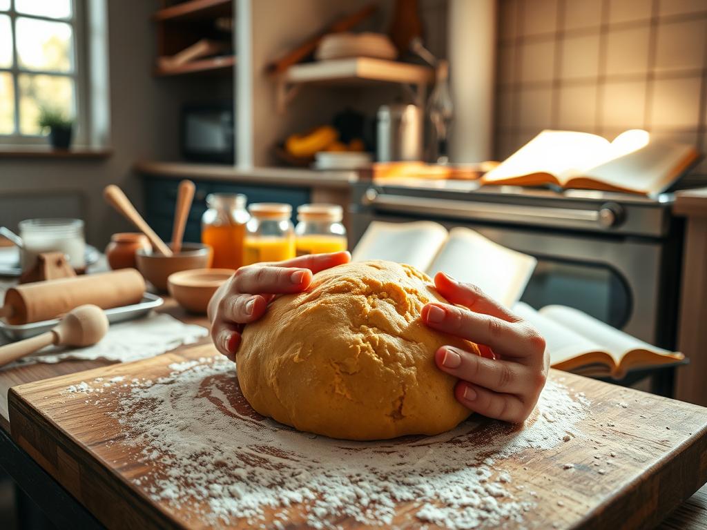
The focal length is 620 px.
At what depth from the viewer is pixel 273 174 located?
247 cm

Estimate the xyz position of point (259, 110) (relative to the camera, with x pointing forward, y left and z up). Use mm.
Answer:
(2807, 424, 699)

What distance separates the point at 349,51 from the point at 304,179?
560 millimetres

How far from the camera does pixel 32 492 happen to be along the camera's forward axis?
1.96 ft

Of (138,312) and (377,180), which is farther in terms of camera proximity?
(377,180)

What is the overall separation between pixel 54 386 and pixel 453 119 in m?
2.08

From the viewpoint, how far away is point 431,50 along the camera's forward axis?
2.70 m

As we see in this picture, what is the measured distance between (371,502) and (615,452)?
8.7 inches

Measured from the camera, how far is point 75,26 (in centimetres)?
337

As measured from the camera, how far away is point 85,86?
136 inches

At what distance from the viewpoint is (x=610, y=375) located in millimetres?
850

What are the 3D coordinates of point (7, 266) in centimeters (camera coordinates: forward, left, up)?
(131, 73, 0)

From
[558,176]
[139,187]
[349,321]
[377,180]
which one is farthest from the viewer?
[139,187]

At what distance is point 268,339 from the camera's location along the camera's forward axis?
0.62m

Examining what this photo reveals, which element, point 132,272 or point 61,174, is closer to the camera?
point 132,272

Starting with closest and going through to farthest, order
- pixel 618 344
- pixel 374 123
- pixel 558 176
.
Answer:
pixel 618 344 → pixel 558 176 → pixel 374 123

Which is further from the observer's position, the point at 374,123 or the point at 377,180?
the point at 374,123

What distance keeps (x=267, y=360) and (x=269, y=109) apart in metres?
2.40

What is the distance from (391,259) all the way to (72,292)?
1.76ft

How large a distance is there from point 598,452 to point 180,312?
71cm

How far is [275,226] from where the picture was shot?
1.10 meters

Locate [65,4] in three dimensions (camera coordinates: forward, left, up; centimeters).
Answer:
(333, 155, 140)

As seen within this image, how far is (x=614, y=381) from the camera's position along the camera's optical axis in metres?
0.90
